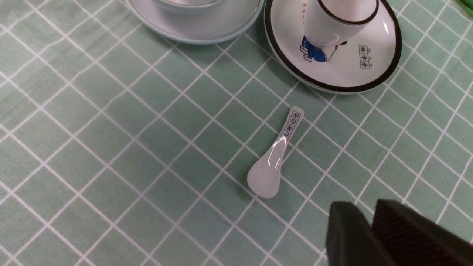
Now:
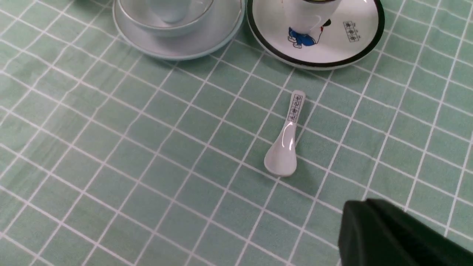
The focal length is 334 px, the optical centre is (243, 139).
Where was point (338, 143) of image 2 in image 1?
[324, 172]
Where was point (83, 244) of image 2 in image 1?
[31, 221]
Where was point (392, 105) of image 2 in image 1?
[385, 145]
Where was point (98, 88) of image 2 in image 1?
[84, 49]
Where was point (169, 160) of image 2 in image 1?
[146, 150]
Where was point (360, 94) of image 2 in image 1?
[357, 126]
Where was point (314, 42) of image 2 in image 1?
[325, 59]
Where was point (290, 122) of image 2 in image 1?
[282, 139]
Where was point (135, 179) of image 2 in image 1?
[105, 162]
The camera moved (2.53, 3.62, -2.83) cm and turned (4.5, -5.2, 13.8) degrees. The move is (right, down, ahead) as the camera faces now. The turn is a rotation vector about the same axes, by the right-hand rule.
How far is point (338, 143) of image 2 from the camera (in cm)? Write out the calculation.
Match in image 1: (324, 172)
Lens distortion: small
Without the rotation = (324, 172) rotated by (-4.5, 5.2, -13.8) degrees = (367, 175)
Disparity in y = 175 - 143 = 32 px
Pixels from centre = 175 - 139 = 36 px
Depth = (focal length * move down - pixels from centre * move ahead) / disparity = (334 * 3.62 - 36 * (-2.83)) / 32 = (1209.08 - (-101.88)) / 32 = 1310.96 / 32 = 41.0 cm
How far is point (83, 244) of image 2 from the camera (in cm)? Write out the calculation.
Match in image 1: (31, 221)
Lens distortion: small
Without the rotation = (31, 221) rotated by (-4.5, 5.2, -13.8) degrees = (94, 289)
Disparity in y = 289 - 244 = 45 px
Pixels from centre = 289 - 139 = 150 px
Depth = (focal length * move down - pixels from centre * move ahead) / disparity = (334 * 3.62 - 150 * (-2.83)) / 45 = (1209.08 - (-424.5)) / 45 = 1633.58 / 45 = 36.3 cm
